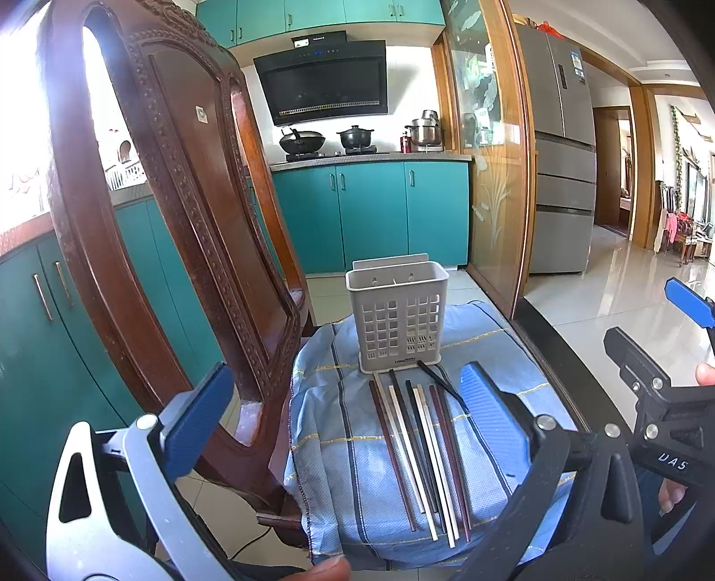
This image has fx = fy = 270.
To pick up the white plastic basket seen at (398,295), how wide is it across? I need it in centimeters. 13.2
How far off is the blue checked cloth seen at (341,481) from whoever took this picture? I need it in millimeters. 258
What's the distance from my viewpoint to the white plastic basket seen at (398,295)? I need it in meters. 0.370
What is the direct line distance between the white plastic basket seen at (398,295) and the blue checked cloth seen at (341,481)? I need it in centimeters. 25.1
